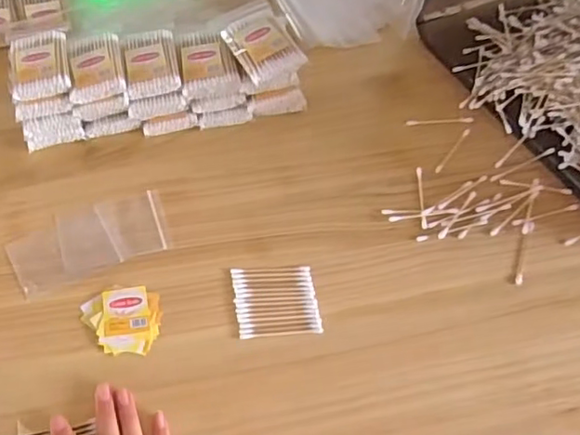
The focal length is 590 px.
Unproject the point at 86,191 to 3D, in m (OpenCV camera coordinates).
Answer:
(-0.201, -0.026, 0.559)

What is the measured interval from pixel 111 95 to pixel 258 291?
0.240 meters

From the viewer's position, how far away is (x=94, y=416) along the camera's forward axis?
451 mm

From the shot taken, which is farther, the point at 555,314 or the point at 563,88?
the point at 563,88

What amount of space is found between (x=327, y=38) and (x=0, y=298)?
0.459 m

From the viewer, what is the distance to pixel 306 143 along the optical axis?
633 mm

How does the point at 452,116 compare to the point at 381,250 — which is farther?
the point at 452,116

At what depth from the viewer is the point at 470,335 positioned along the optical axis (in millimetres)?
546

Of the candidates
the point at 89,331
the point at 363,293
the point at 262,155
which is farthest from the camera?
the point at 262,155

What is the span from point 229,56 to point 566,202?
363 mm

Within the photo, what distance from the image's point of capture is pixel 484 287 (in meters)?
0.576

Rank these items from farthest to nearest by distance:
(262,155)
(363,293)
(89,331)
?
(262,155) > (363,293) > (89,331)

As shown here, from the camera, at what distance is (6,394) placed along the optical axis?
17.77 inches

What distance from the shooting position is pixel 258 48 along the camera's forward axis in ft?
1.906

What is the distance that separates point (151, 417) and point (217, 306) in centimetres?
11.3

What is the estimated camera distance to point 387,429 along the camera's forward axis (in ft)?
1.574

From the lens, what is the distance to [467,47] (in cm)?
72.2

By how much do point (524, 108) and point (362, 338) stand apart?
0.318 m

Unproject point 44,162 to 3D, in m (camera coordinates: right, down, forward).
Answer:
(-0.250, -0.057, 0.570)

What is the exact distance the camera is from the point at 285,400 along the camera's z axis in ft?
1.602

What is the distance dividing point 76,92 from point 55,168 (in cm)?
7.9

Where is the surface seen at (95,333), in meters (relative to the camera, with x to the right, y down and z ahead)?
(-0.169, 0.101, 0.489)
